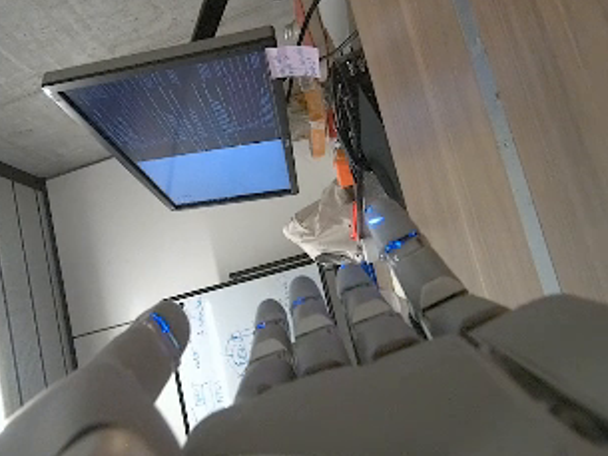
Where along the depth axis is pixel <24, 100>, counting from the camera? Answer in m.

1.65 m

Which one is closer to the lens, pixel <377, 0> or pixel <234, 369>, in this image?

pixel <377, 0>

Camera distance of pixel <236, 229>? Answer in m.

2.28 m

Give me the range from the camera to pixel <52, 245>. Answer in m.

2.27 m

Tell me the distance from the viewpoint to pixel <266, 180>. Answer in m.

1.09 m

